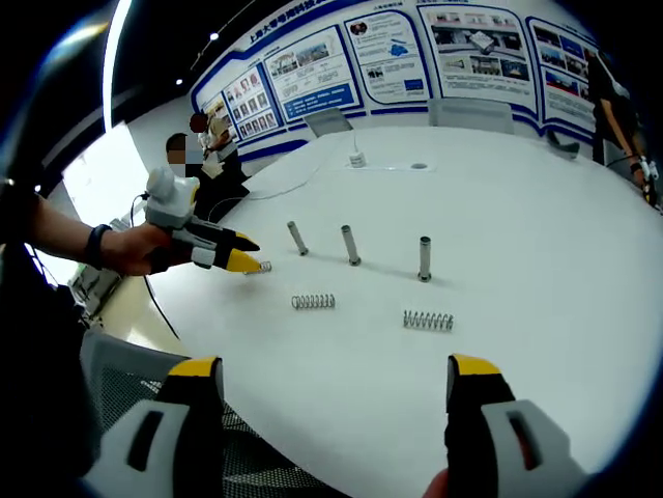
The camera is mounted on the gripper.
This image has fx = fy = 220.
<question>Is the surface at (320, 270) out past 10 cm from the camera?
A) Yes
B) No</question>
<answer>A</answer>
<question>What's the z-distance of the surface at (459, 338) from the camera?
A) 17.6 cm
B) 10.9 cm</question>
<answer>A</answer>
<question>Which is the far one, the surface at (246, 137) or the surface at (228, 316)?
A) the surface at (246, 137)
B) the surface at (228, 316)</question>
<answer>A</answer>
